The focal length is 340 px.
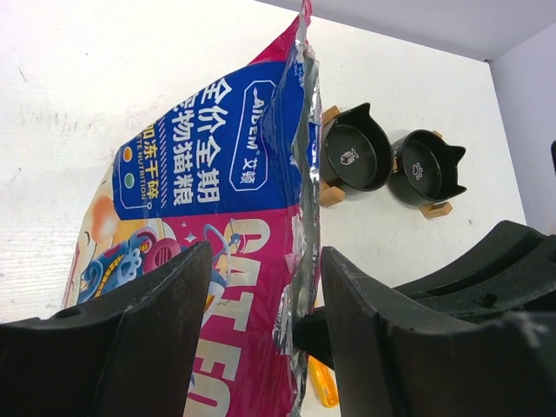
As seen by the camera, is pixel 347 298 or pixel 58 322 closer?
pixel 58 322

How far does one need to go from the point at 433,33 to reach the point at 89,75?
65.4 cm

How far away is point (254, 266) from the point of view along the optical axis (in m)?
0.172

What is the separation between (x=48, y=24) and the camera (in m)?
0.417

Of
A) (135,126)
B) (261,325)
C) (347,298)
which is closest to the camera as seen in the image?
(347,298)

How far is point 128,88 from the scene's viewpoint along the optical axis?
44.2 centimetres

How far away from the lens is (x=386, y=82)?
0.643 m

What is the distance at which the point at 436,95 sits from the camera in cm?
69.7

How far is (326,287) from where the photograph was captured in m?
0.128

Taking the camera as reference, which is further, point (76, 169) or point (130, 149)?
point (76, 169)

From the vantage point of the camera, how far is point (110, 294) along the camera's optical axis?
0.288 ft

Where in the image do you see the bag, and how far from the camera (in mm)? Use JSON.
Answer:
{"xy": [217, 156], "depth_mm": 197}

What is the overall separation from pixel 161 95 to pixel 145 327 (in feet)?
1.442

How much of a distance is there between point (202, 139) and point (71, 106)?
0.301 metres

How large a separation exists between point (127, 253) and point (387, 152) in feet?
1.403

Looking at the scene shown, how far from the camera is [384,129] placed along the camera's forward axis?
615mm

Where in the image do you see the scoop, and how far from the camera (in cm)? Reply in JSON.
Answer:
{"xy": [324, 393], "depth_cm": 44.0}

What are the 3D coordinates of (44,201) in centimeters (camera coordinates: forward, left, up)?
(37.8, 25.9, 1.2)

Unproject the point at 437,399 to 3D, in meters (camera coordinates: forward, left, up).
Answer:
(0.047, -0.022, -0.026)
